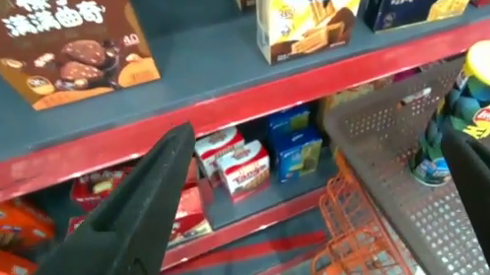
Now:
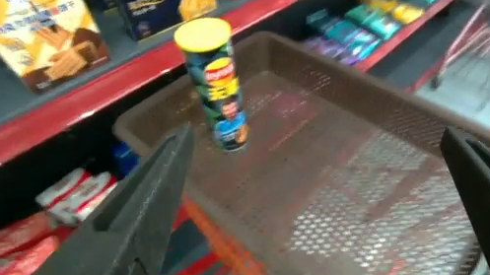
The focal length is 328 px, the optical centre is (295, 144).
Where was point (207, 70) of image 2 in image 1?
[487, 108]
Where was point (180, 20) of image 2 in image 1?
[424, 19]
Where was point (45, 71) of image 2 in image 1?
[292, 44]
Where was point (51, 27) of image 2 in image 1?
[325, 1]
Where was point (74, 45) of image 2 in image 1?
[329, 24]
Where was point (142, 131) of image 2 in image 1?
[343, 131]
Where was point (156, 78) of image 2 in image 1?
[378, 78]
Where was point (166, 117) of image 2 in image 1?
[367, 121]
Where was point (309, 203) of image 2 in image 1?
out of view
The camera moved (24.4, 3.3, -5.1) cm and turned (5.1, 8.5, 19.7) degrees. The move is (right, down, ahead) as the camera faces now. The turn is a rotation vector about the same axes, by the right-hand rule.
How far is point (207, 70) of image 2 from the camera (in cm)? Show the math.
In image 1: (487, 108)
Lens distortion: small
Without the rotation = (487, 108) rotated by (-5.1, -8.5, -19.7) degrees = (409, 89)
Parallax in x = 409 − 207 = 202 px
Pixels from centre = 409 − 295 = 114 px
Depth = (focal length × move right − pixels from centre × move ahead) ÷ parallax = (328 × 24.4 − 114 × (-5.1)) ÷ 202 = (8003.2 − (-581.4)) ÷ 202 = 8584.6 ÷ 202 = 42.5 cm
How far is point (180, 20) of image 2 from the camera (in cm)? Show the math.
In image 1: (424, 19)
Lens distortion: small
Without the rotation = (424, 19) rotated by (-5.1, -8.5, -19.7) degrees = (327, 29)
Parallax in x = 327 − 180 = 147 px
Pixels from centre = 327 − 295 = 32 px
Depth = (focal length × move right − pixels from centre × move ahead) ÷ parallax = (328 × 24.4 − 32 × (-5.1)) ÷ 147 = (8003.2 − (-163.2)) ÷ 147 = 8166.4 ÷ 147 = 55.6 cm
